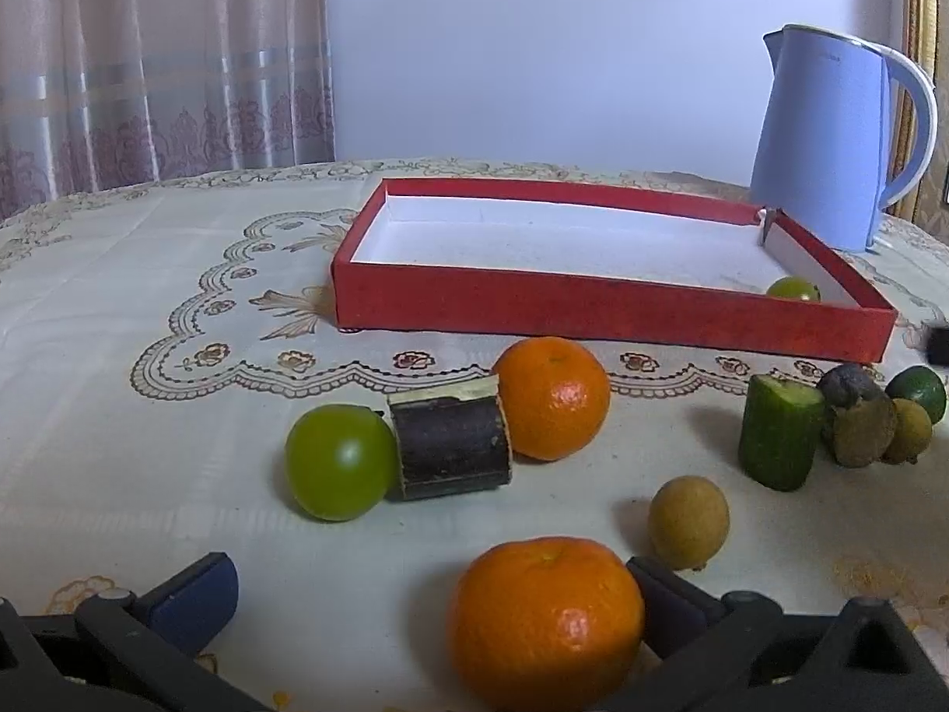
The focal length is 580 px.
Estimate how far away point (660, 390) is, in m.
0.23
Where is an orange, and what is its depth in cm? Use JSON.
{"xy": [547, 616], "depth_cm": 10.5}
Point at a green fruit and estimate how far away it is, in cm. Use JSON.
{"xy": [919, 385], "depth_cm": 20.1}
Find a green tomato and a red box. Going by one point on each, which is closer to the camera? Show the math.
Green tomato: at (339, 448), depth ≈ 15.8 cm
Red box: at (590, 262), depth ≈ 34.8 cm
Depths: 15.8 < 34.8
Answer: green tomato
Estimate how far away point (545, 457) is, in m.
0.19
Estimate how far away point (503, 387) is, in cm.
18.7
